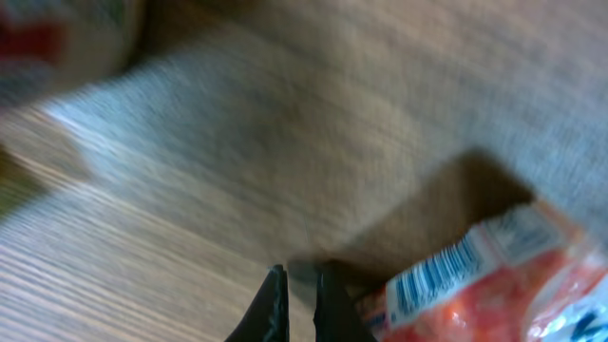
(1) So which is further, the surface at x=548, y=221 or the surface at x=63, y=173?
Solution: the surface at x=63, y=173
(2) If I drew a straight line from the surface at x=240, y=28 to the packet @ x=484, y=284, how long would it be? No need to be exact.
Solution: 0.08m
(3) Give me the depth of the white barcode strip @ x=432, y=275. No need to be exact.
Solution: 0.08m
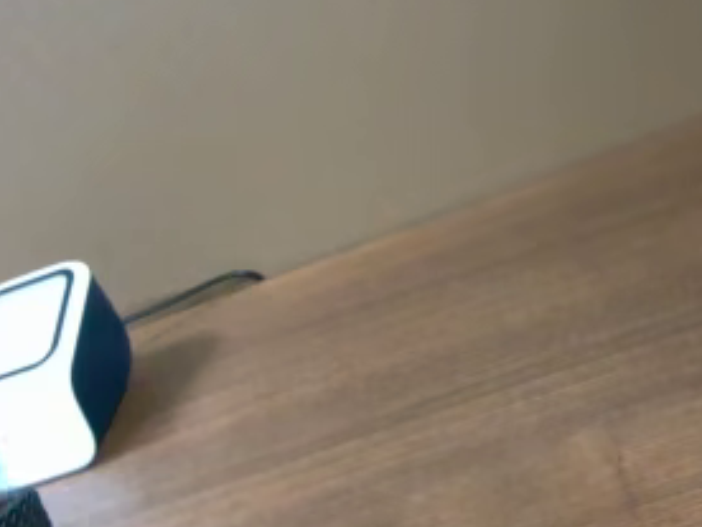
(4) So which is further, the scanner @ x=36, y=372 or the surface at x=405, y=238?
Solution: the surface at x=405, y=238
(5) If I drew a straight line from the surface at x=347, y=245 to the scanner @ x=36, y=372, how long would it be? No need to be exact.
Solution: 0.24m
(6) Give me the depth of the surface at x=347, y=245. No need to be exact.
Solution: 0.64m
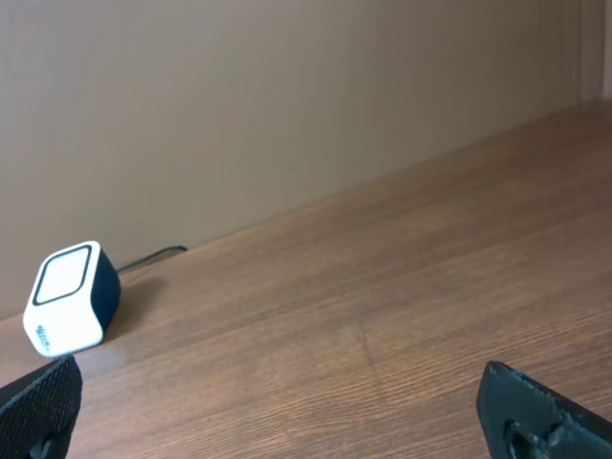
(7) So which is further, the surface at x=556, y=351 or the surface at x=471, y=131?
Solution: the surface at x=471, y=131
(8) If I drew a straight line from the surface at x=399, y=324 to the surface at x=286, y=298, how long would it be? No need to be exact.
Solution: 0.13m
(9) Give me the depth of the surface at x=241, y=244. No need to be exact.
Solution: 0.59m
